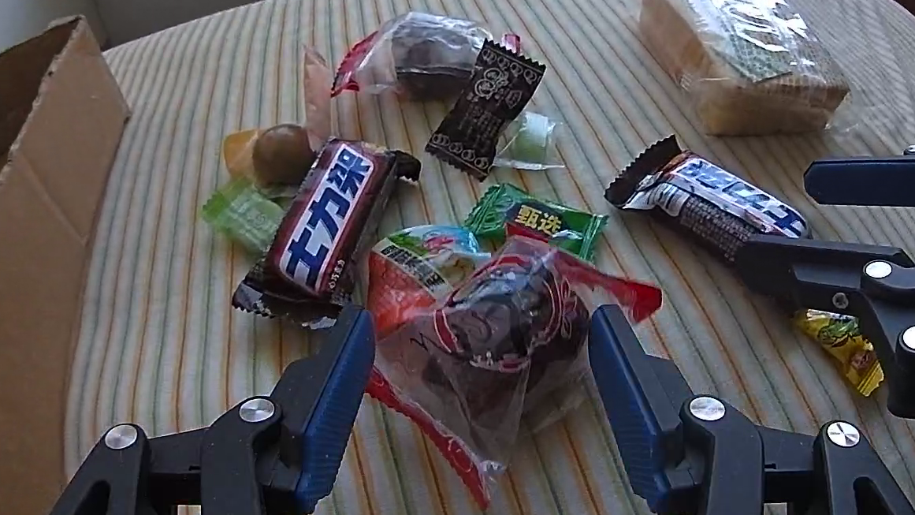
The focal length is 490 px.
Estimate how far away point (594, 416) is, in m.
0.12
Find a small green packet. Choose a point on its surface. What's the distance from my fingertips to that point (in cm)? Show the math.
Where the fingertips would meet: at (481, 317), depth ≈ 13.1 cm
Small green packet: at (506, 205), depth ≈ 16.9 cm
Forward = object depth − fingertip depth = 16.9 − 13.1 = 3.8 cm
Right of the fingertips ≈ 0.9 cm
Down from the fingertips ≈ -3.0 cm
Distance = √(forward² + right² + down²) = √(3.8² + 0.9² + (-3.0)²) = 4.9 cm
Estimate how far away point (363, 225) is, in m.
0.15
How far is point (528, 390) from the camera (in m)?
0.10
